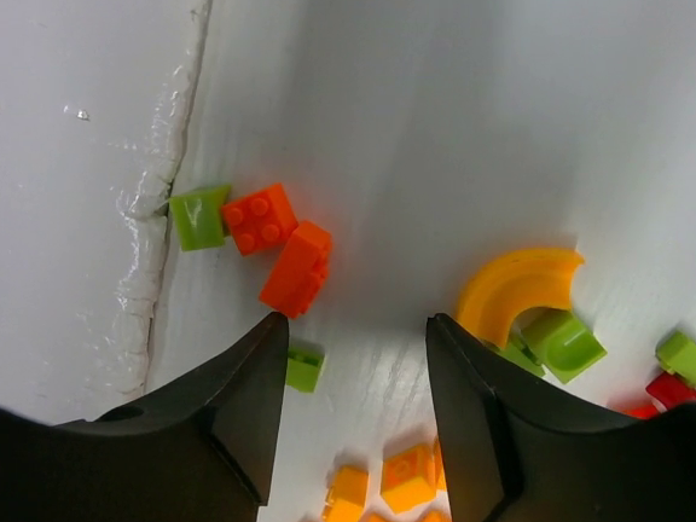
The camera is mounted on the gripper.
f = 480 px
Of the small green brick at column 305, row 367 and point column 692, row 160, the one in front from the camera's view is point column 692, row 160.
The camera depth at the longish orange brick at column 296, row 268 is 136 mm.
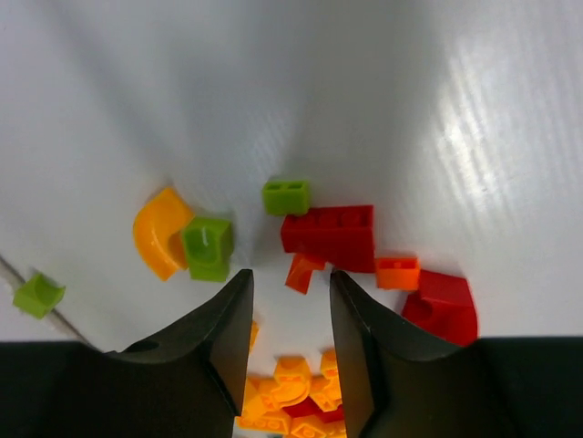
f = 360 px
Of the red brick at column 330, row 233 and point column 42, row 151, the one in front from the camera's view is the red brick at column 330, row 233.
The camera depth at point column 438, row 400 is 46 mm.
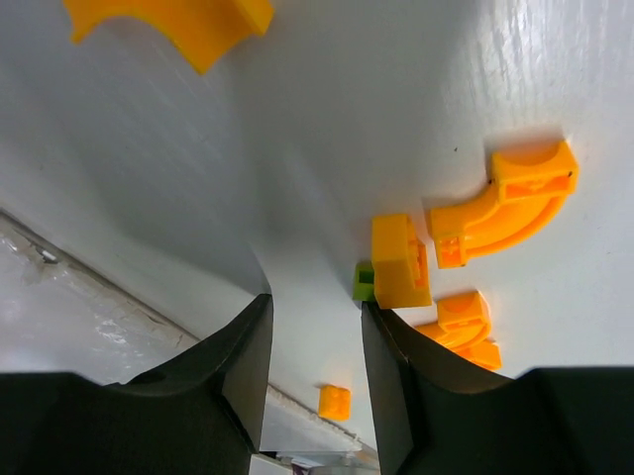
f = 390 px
Of point column 614, row 62 and the green lego at column 363, row 282, the one in front from the camera's view is point column 614, row 62.
The camera depth at point column 394, row 106 is 83 mm.
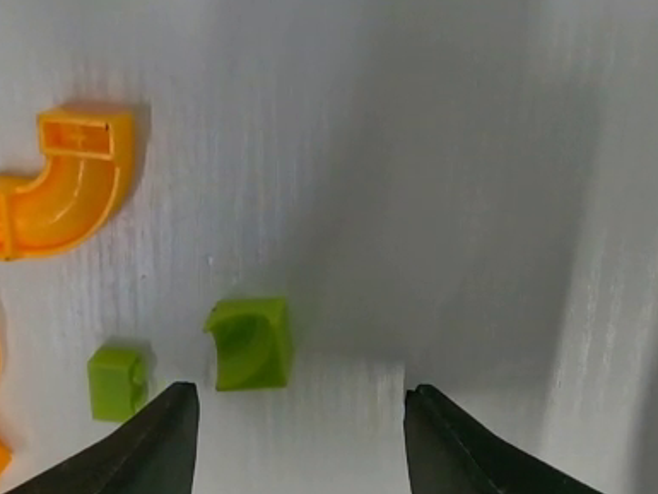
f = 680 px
Of the table at column 299, row 390 and point column 323, row 12, the one in front from the camera's view is point column 323, row 12.
The camera depth at the smaller green brick at column 117, row 378 is 150 mm.
